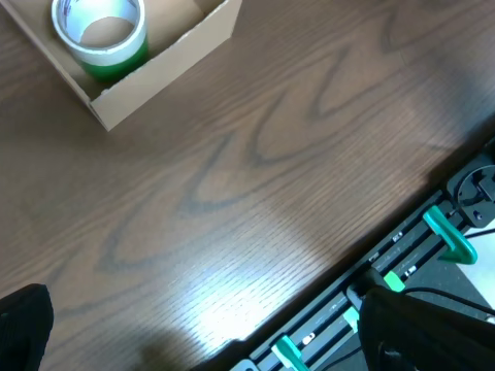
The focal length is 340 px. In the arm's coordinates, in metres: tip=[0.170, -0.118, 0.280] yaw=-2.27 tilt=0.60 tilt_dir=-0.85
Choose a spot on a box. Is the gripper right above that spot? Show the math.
Box: pixel (171, 64)
Spot straight below the gripper: (177, 249)
Offset right in the picture ≈ -0.010 m
Offset up in the picture ≈ 0.194 m
Picture right, in the arm's axes = (cos(yaw), sin(yaw)) = (cos(-2.27), sin(-2.27)) = (-0.644, -0.765)
Picture up, in the arm's axes = (-sin(yaw), cos(yaw)) = (0.765, -0.644)
Move = offset right × picture right + offset up × picture up = -0.010 × (-0.644, -0.765) + 0.194 × (0.765, -0.644) = (0.155, -0.117) m
Target = tip + move = (0.170, -0.118) + (0.155, -0.117) = (0.325, -0.235) m
Length of the move = √(0.155² + (-0.117)²) = 0.194 m
Lined up (within 0.02 m)? 0.194 ≥ 0.02, so no
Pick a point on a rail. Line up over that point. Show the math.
Rail: pixel (407, 269)
Spot straight below the gripper: (177, 249)
Offset right in the picture ≈ 0.264 m
Offset up in the picture ≈ -0.022 m
Picture right, in the arm's axes = (cos(yaw), sin(yaw)) = (cos(-2.27), sin(-2.27)) = (-0.644, -0.765)
Picture up, in the arm's axes = (-sin(yaw), cos(yaw)) = (0.765, -0.644)
Move = offset right × picture right + offset up × picture up = 0.264 × (-0.644, -0.765) + (-0.022) × (0.765, -0.644) = (-0.187, -0.188) m
Target = tip + move = (0.170, -0.118) + (-0.187, -0.188) = (-0.017, -0.306) m
Length of the move = √((-0.187)² + (-0.188)²) = 0.265 m
Lined up already (within 0.02 m)? 0.265 ≥ 0.02, so no
